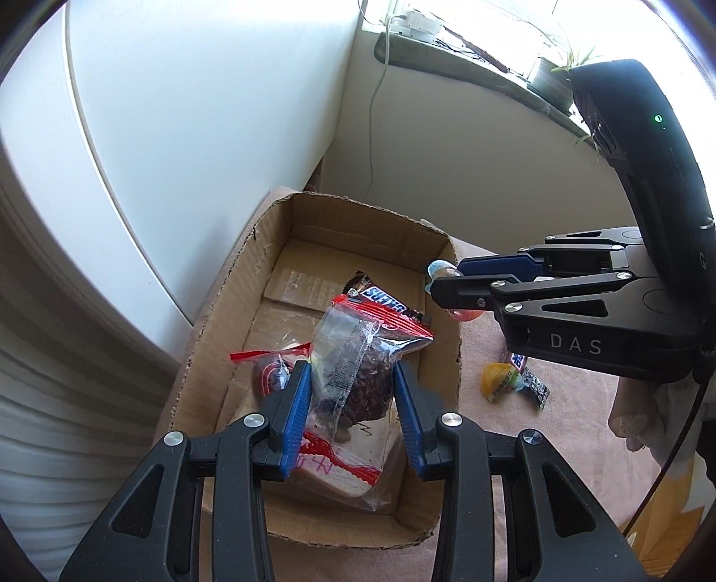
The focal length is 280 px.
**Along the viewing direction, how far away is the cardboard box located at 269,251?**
24.1 cm

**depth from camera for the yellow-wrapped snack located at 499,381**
22.8 cm

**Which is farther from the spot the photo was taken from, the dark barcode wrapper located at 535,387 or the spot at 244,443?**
the dark barcode wrapper located at 535,387

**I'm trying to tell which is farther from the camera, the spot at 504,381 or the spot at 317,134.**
the spot at 317,134

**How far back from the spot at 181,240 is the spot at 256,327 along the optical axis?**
5.1 cm

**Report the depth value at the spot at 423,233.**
24.8 cm

